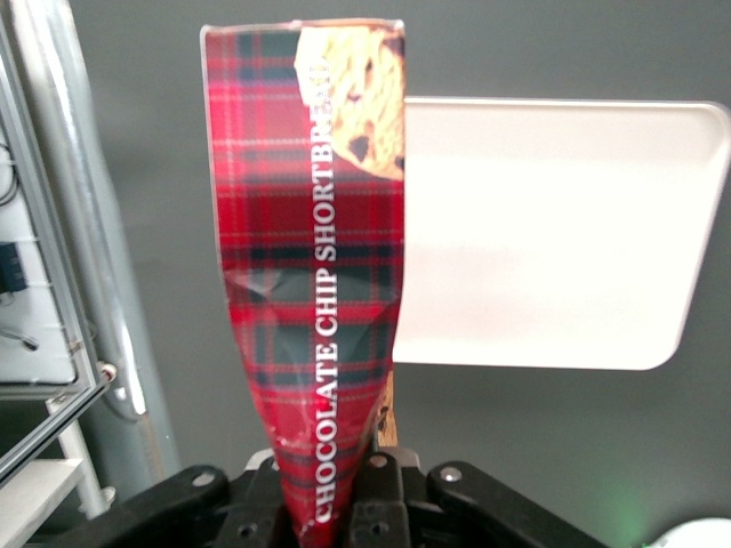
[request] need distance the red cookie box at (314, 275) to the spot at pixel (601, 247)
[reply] The distance is about 435 millimetres.
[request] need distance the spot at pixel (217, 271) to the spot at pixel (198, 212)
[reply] The distance is about 65 millimetres.
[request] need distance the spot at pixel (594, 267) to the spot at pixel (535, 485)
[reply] The distance is about 292 millimetres.
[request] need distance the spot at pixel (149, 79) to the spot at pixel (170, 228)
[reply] The distance is about 144 millimetres.
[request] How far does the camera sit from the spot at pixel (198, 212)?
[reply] The depth is 454 millimetres.
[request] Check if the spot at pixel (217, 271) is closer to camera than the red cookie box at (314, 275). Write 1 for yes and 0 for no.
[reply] 0
